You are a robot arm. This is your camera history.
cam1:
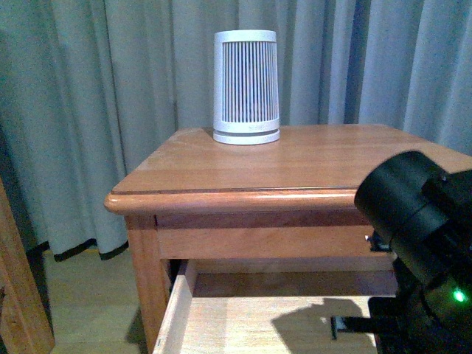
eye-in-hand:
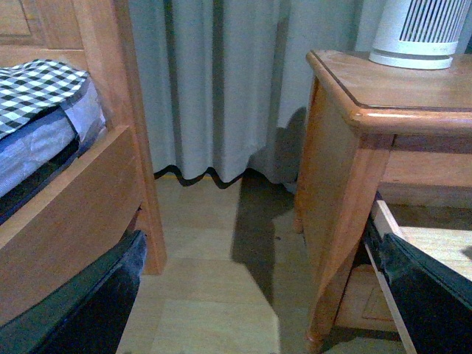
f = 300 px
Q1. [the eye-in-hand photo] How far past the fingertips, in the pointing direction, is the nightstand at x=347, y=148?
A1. Approx. 26.1 centimetres

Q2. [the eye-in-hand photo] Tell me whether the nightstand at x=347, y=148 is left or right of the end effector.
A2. Right

